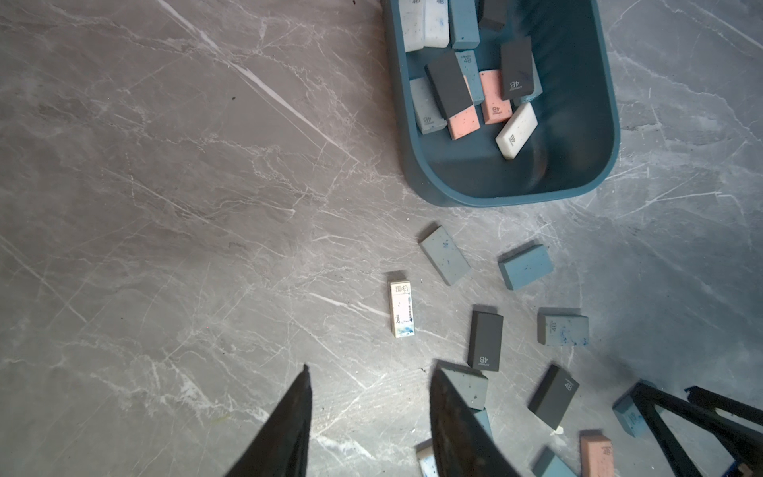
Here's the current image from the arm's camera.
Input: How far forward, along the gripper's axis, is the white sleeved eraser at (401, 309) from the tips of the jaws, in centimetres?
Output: 10.8 centimetres from the fingertips.
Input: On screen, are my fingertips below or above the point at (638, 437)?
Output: In the camera image, the fingertips are above the point at (638, 437).
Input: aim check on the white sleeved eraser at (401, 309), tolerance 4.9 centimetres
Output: No
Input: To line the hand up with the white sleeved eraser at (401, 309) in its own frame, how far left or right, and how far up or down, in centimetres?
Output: Move 2.4 centimetres to the right and 6.3 centimetres down.
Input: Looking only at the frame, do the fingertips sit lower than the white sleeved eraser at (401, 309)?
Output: Yes.
